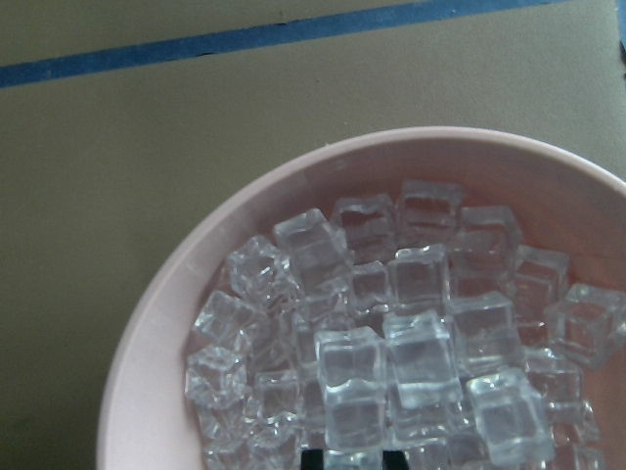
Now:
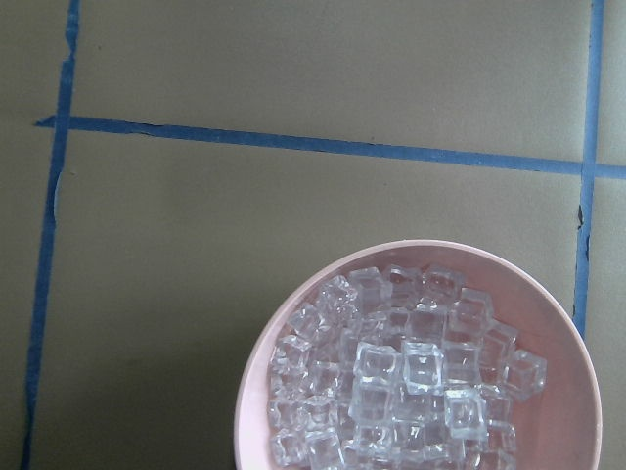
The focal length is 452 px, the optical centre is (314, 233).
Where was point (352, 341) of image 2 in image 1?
[304, 333]
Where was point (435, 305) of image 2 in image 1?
[426, 245]
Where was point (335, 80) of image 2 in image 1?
out of view
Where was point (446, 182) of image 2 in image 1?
[409, 55]
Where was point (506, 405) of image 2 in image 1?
[573, 381]
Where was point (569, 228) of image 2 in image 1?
[611, 80]
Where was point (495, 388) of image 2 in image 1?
[548, 352]
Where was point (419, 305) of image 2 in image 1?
[399, 253]
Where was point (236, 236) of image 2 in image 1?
[115, 213]
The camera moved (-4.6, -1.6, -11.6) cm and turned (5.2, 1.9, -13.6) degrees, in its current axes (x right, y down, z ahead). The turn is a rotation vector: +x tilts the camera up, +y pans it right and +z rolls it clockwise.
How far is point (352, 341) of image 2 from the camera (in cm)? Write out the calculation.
Same point in image 1: (304, 333)
Lens distortion: small
Corrected for the turn = (304, 333) rotated by (-5.2, -1.9, 13.6) degrees = (260, 370)
Disparity in x = 260 − 352 = -92 px
Pixels from centre = 260 − 314 = -54 px
Depth = (focal length × move right − pixels from centre × move ahead) / disparity = (452 × (-4.6) − (-54) × (-11.6)) / (-92) = (-2079.2 − 626.4) / (-92) = -2705.6 / (-92) = 29.4 cm
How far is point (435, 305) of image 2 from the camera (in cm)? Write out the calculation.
Same point in image 1: (426, 245)
Lens distortion: small
Corrected for the turn = (426, 245) rotated by (-5.2, -1.9, 13.6) degrees = (400, 310)
Disparity in x = 400 − 435 = -35 px
Pixels from centre = 400 − 314 = 86 px
Depth = (focal length × move right − pixels from centre × move ahead) / disparity = (452 × (-4.6) − 86 × (-11.6)) / (-35) = (-2079.2 − (-997.6)) / (-35) = -1081.6 / (-35) = 30.9 cm
